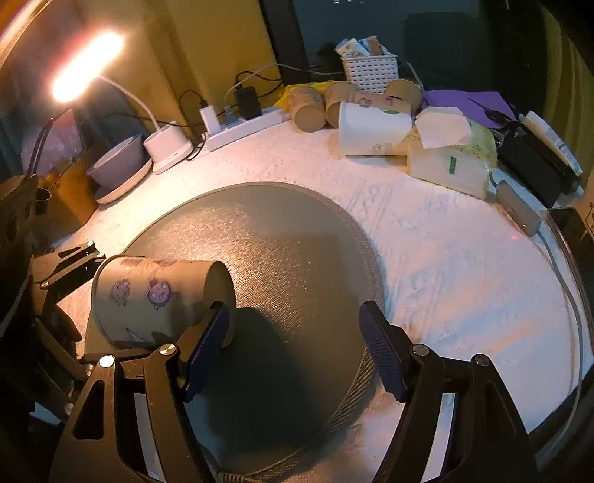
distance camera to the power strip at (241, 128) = 40.5 cm.
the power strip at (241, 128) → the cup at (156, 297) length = 39.7 cm.
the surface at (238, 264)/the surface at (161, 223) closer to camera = The surface at (238, 264).
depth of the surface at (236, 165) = 32.7 cm.
